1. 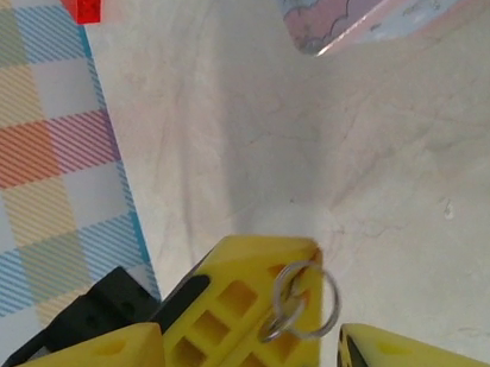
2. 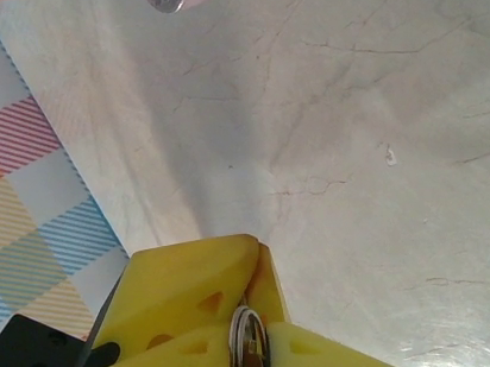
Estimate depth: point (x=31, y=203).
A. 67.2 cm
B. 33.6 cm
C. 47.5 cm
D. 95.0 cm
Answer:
A.
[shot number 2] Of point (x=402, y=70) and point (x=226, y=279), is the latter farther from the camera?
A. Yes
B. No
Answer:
B.
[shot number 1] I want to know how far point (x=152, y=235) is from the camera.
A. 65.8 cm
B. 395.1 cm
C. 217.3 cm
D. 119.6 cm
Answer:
A.
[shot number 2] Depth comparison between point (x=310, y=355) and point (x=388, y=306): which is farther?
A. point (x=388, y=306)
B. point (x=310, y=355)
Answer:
A.
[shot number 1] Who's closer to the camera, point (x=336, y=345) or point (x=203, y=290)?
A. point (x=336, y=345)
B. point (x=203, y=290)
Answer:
B.
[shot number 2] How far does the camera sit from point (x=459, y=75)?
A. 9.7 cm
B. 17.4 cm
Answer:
B.
